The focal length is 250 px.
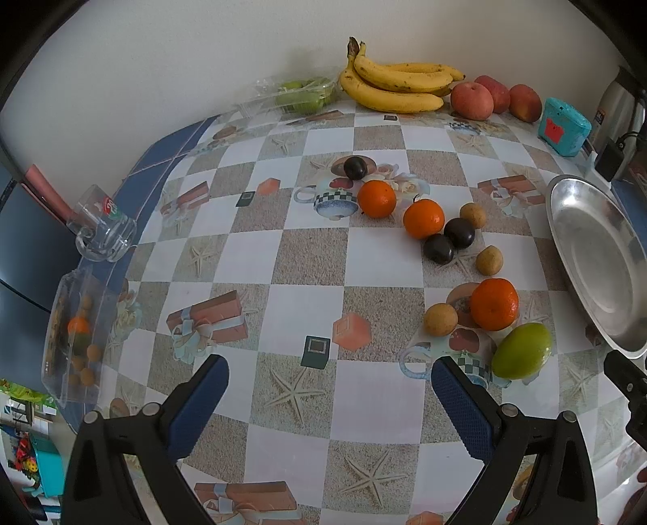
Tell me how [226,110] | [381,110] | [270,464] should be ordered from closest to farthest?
[270,464] < [381,110] < [226,110]

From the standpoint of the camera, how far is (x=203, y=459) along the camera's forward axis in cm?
16.0

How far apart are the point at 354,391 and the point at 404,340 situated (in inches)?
2.12

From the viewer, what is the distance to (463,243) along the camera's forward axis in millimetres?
190

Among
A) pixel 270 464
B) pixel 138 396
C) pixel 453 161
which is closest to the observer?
pixel 270 464

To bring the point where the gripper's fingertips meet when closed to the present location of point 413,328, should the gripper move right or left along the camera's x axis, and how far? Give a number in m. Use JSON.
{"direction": "right", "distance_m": 0.067}

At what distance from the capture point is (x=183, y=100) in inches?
16.11

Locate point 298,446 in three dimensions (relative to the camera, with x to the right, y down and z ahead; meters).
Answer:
(-0.022, 0.122, 0.159)

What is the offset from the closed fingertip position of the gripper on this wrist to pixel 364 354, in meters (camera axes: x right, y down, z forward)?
(0.028, 0.018, 0.050)

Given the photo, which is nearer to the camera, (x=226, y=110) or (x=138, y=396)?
(x=138, y=396)

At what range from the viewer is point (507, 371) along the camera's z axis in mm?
136

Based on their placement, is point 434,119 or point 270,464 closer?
point 270,464

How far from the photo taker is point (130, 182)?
0.416m

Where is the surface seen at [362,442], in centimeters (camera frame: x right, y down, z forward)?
(2.6, 11.5, 15.3)

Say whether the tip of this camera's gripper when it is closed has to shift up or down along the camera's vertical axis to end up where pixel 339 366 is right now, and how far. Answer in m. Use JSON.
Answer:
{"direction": "down", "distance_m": 0.027}

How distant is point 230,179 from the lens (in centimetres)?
30.4

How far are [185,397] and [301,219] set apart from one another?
20.9 cm

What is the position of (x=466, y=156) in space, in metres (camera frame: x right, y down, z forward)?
(0.176, -0.163, 0.250)

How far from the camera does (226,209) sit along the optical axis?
280mm

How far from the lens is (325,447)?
0.511 feet

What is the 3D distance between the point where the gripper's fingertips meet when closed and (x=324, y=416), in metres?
0.073

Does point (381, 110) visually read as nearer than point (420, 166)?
No

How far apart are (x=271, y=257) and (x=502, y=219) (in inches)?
9.57

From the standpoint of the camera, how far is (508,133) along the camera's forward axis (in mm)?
264

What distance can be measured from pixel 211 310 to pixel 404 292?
0.178 metres

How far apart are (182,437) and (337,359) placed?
5.27 inches

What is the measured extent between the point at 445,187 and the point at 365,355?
0.196m
